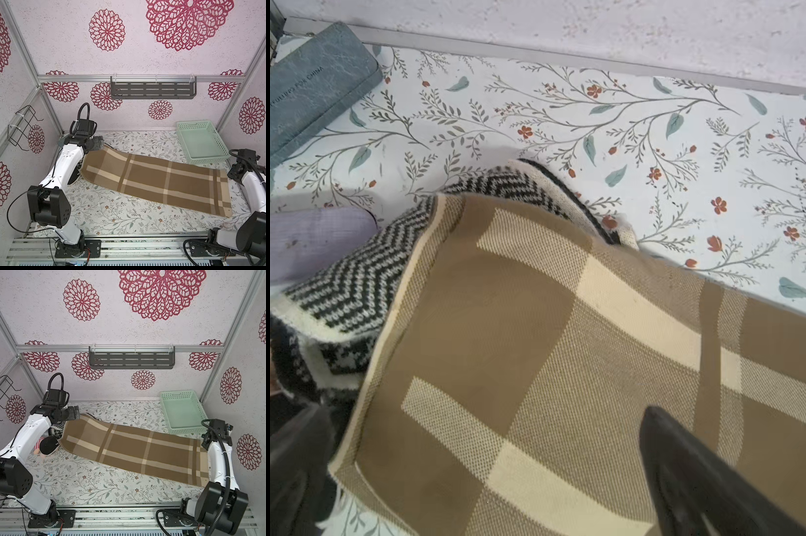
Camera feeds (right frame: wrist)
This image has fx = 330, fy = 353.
Q1. what sideways move puts the gripper in line with the zigzag knit at (359, 271)? (Unit: metres) Round it. Answer in a sentence.
A1. Relative to the jaws, the side-to-side position of the zigzag knit at (359, 271) is 0.09 m left.

Q2. Give me the range from the camera to the zigzag knit at (359, 271). (Unit: metres) Round it. Answer in a sentence.
A2. Seen from the camera, the zigzag knit at (359, 271) lies at a depth of 0.23 m.

